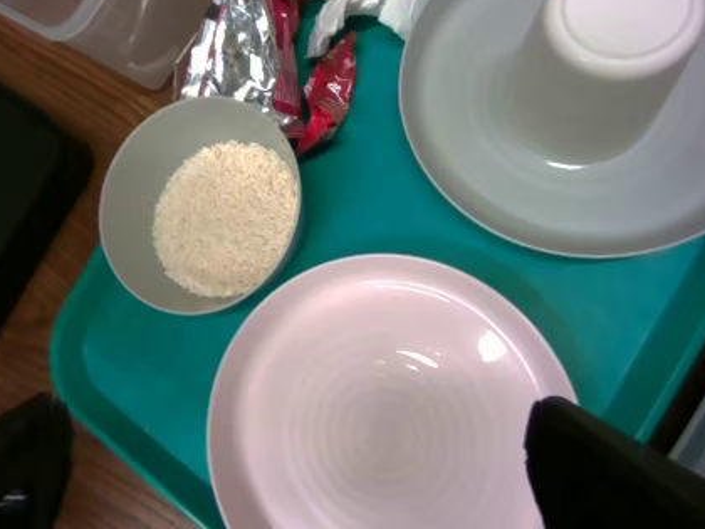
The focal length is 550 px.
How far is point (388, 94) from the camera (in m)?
0.322
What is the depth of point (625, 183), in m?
0.275
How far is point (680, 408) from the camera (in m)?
0.241
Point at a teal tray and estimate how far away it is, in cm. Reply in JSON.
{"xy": [625, 313], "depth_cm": 26.6}
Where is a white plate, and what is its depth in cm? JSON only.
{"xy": [390, 368], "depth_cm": 29.0}
